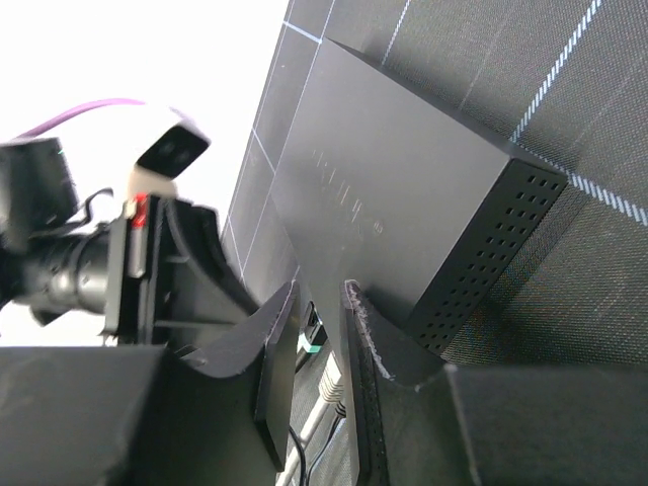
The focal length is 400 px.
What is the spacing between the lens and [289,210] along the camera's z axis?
21.0 centimetres

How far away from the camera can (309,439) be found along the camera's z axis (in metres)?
0.202

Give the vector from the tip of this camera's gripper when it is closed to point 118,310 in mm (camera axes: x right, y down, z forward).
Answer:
(-113, 20, 72)

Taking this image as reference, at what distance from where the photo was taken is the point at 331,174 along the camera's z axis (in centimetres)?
17.0

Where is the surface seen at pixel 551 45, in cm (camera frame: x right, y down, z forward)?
(6.8, -5.9, 11.8)

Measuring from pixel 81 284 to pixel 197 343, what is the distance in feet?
0.272

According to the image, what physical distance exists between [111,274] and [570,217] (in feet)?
0.736

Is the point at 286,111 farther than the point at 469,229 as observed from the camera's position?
Yes

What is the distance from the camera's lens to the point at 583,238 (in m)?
0.102

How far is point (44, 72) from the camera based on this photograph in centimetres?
39.2

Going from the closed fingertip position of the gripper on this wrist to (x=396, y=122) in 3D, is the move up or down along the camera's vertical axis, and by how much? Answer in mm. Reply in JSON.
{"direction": "up", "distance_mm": 59}

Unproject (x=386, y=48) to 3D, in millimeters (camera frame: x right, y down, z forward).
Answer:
(31, -100, 203)

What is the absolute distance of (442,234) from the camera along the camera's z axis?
0.109m

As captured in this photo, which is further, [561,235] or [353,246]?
[353,246]

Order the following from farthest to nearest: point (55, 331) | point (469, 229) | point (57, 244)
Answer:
point (55, 331)
point (57, 244)
point (469, 229)

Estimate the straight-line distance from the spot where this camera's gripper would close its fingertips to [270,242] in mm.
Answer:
179

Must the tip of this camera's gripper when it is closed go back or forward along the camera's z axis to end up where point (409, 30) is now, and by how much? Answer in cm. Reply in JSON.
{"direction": "forward", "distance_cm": 3.7}

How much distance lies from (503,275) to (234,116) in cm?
40.6

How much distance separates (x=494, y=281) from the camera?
12.5 cm

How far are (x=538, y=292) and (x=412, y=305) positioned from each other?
0.035 meters

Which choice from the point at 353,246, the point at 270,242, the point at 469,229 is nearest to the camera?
the point at 469,229

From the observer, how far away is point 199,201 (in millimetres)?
505

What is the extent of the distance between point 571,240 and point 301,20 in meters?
0.303

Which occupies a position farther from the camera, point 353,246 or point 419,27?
point 419,27

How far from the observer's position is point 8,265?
0.261 meters

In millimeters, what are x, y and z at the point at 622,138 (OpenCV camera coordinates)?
(73, -26, 97)
